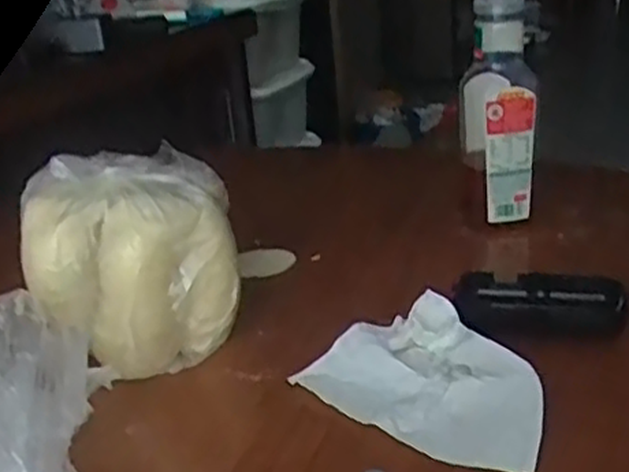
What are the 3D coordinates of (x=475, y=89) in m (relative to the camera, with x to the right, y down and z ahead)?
(0.137, -0.125, 0.652)

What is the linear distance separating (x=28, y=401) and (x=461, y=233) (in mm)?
416

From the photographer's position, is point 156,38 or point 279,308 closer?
point 279,308

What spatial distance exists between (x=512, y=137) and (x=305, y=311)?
23.9 cm

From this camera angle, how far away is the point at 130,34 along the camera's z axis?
1.37m

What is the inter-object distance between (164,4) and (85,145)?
0.30 metres

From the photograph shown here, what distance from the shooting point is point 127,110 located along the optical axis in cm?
142.1

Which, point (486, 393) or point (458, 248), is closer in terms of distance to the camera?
point (486, 393)

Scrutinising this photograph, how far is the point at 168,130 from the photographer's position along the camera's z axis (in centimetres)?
144.3

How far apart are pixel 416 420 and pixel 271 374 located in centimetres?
10.7

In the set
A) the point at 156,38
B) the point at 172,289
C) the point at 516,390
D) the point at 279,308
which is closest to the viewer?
the point at 516,390

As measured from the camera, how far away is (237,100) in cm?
151.8

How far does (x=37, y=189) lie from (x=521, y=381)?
13.27 inches

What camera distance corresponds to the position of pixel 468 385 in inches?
17.94

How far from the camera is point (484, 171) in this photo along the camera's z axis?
670 millimetres

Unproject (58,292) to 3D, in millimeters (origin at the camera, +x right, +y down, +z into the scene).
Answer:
(-167, 37, 505)

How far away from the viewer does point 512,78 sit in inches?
26.59

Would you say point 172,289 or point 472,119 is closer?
point 172,289

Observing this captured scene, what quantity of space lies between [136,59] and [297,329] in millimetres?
971

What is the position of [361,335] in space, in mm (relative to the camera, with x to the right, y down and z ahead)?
(31, 65, 500)

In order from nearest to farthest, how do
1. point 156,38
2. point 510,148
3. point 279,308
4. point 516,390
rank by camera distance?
point 516,390 → point 279,308 → point 510,148 → point 156,38

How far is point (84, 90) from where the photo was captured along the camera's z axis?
139.0 cm

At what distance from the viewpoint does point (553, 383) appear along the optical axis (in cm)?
47.3
